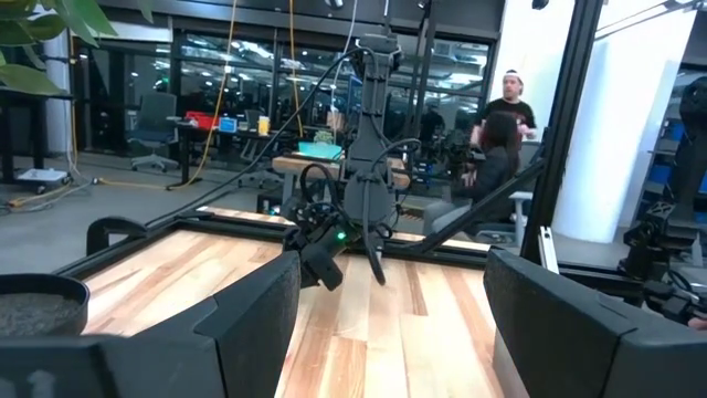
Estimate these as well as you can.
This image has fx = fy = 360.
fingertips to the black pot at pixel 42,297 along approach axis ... 15.6 centimeters
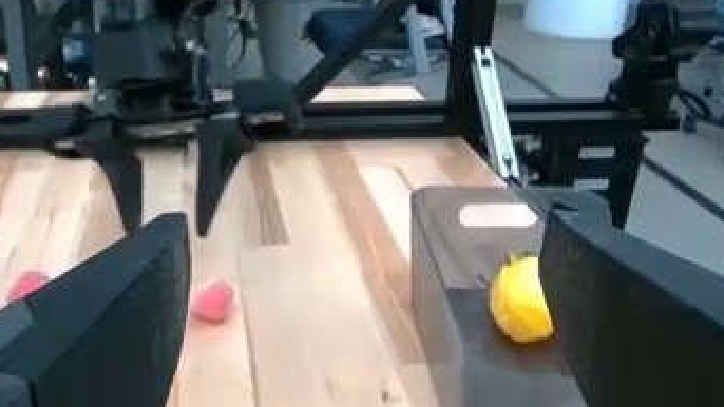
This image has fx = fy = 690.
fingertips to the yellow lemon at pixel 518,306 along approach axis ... 27.0 centimeters
